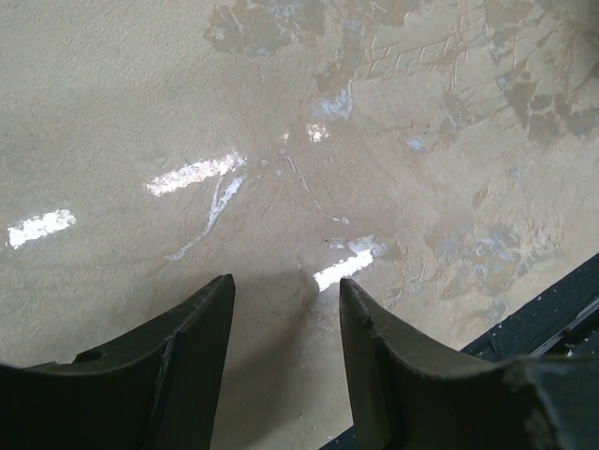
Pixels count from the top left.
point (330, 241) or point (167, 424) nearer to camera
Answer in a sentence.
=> That would be point (167, 424).
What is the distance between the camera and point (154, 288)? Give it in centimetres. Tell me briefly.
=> Roughly 14 centimetres.
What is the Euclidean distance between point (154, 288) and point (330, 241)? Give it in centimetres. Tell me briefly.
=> approx 8 centimetres
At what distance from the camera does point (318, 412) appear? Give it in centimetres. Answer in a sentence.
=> The depth is 16 centimetres.
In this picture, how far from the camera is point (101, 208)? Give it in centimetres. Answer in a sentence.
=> It's about 14 centimetres away.
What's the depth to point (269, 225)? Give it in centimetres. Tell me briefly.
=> Depth: 16 centimetres.
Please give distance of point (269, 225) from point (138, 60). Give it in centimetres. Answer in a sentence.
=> It comes to 9 centimetres.
